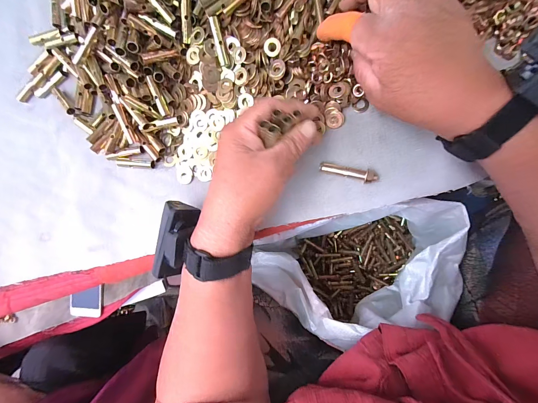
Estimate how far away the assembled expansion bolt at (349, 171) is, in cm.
27.1
